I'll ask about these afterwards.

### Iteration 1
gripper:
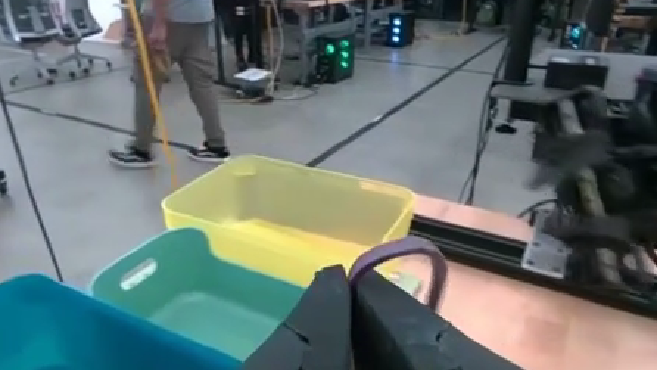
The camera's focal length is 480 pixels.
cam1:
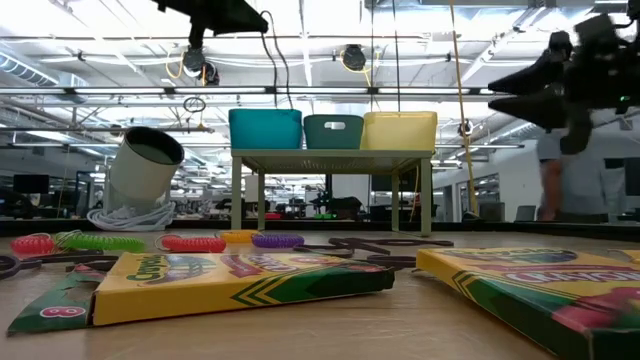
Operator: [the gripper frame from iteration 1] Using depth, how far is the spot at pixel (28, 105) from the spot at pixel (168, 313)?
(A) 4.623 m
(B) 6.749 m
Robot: A
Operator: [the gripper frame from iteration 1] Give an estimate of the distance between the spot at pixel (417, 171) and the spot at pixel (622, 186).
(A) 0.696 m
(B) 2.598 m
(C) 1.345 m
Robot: B

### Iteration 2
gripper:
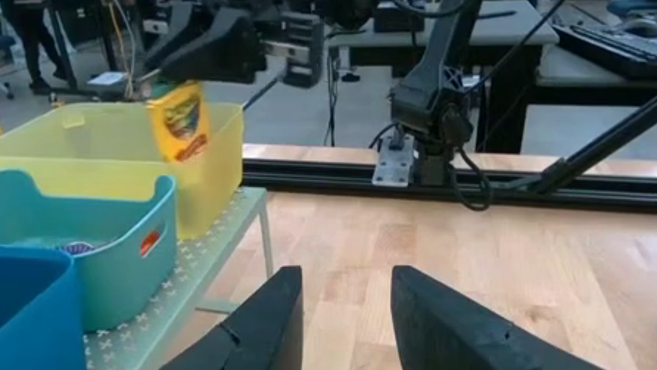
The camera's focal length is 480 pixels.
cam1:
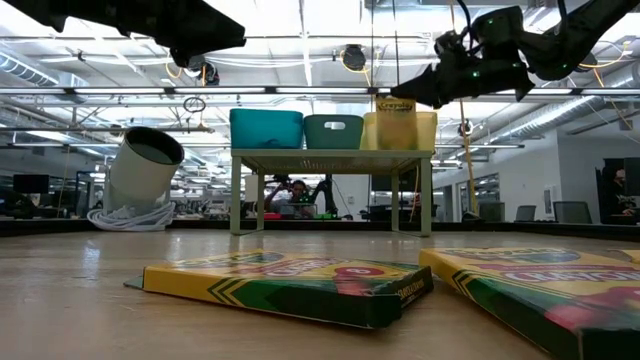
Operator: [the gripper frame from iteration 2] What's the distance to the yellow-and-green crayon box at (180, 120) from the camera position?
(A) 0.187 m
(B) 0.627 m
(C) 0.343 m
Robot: C
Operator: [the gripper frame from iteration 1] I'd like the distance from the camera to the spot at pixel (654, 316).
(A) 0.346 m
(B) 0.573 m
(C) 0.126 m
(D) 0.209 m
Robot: B
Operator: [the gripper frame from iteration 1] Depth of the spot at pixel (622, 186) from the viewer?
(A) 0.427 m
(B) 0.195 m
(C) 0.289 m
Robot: A
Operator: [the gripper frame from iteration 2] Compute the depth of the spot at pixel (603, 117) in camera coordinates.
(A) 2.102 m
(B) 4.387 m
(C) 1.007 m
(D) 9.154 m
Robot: C
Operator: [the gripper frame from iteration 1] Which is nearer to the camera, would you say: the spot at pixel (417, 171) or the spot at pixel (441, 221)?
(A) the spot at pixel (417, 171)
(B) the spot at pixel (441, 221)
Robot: B
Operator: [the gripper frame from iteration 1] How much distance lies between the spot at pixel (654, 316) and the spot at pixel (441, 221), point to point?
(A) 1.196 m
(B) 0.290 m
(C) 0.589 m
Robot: B
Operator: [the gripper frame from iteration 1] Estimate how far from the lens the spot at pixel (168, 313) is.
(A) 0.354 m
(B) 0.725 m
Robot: A
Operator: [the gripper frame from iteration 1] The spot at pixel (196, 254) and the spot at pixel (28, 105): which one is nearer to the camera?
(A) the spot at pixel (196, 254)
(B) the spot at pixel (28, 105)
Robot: A
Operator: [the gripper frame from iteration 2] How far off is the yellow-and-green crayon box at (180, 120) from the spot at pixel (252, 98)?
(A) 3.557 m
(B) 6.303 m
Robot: A
